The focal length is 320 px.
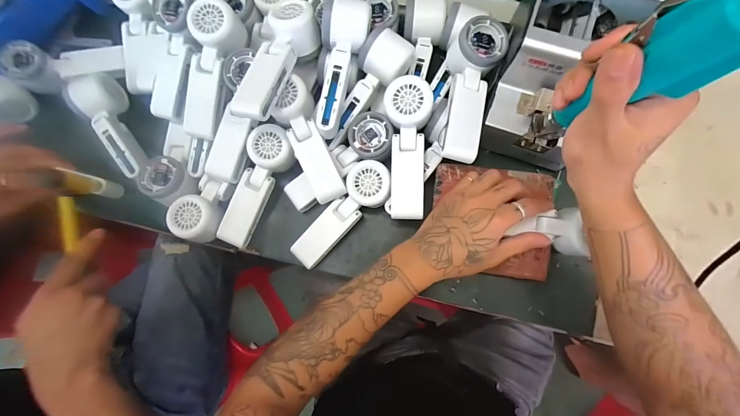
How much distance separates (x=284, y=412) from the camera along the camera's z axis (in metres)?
0.328

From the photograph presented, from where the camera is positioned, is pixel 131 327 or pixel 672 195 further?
pixel 131 327

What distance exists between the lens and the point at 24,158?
471 millimetres

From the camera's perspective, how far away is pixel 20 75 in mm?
461

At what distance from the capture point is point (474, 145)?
0.370m

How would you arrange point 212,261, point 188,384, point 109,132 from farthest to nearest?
1. point 212,261
2. point 188,384
3. point 109,132

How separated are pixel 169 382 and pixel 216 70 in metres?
0.484

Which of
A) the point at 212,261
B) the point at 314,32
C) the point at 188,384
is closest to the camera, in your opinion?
the point at 314,32

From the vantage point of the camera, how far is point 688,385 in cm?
27.3

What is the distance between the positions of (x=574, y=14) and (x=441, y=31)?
0.152 meters

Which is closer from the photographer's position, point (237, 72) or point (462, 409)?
point (237, 72)

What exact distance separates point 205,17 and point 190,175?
0.197 meters

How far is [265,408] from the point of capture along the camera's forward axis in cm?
32.2

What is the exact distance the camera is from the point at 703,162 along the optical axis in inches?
16.71

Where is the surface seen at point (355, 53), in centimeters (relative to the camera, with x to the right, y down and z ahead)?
(-1.8, -19.4, 40.1)

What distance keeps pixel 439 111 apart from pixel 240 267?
19.27 inches

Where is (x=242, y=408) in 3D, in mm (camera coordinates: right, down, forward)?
(-129, 203, 324)

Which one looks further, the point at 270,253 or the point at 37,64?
the point at 37,64

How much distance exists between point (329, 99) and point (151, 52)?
29.4cm

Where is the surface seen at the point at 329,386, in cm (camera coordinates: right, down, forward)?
(-6.3, 27.6, 49.2)

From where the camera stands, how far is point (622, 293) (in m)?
0.297

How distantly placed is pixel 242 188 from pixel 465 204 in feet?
0.942

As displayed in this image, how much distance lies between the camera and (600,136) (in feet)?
0.770
